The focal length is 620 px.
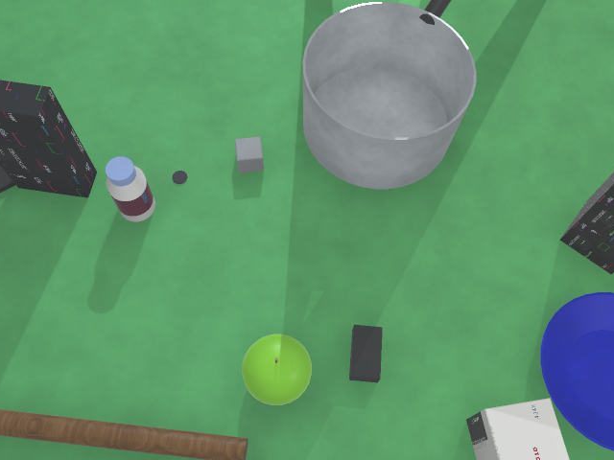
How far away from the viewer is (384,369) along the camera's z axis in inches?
26.47

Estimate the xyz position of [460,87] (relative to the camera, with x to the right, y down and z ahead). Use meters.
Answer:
(0.189, -0.175, 0.753)

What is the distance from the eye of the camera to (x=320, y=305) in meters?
0.70

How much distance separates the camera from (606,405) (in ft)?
2.16

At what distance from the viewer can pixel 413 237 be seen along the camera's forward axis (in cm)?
74.1

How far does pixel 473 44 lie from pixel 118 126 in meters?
0.50

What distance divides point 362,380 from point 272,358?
0.12 meters

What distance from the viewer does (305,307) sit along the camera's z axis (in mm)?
700

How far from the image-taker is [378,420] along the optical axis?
2.130 ft

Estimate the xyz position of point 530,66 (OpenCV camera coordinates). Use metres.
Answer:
(0.313, -0.229, 0.859)

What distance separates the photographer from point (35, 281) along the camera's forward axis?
2.313ft

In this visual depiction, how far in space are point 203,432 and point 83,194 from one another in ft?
1.04

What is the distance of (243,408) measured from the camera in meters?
0.65

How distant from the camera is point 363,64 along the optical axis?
33.10 inches

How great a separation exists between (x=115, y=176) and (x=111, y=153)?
0.13m

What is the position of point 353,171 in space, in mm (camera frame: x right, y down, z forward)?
(56, -71, 740)

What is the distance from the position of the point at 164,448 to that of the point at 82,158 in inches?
13.32
